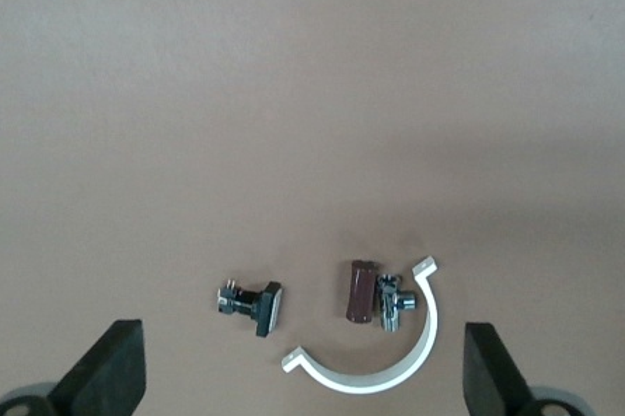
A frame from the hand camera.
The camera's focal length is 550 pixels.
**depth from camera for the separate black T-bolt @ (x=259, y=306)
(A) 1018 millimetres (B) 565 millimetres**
B

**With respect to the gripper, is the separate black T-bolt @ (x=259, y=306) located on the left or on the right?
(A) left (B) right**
A

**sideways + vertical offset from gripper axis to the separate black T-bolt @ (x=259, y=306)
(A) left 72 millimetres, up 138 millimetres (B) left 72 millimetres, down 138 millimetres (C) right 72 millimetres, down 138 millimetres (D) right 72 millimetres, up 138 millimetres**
B

